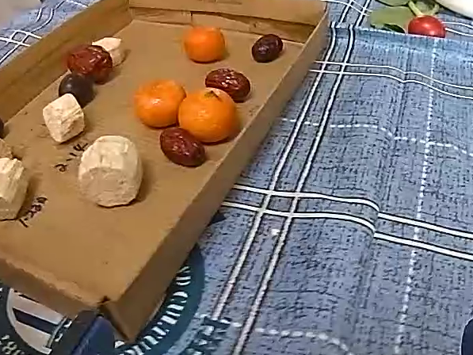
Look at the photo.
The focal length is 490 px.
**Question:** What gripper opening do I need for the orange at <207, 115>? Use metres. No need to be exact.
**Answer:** 0.04 m

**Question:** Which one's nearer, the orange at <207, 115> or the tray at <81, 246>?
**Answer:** The tray

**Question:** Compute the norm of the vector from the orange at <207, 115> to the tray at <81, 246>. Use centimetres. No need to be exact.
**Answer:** 10 cm

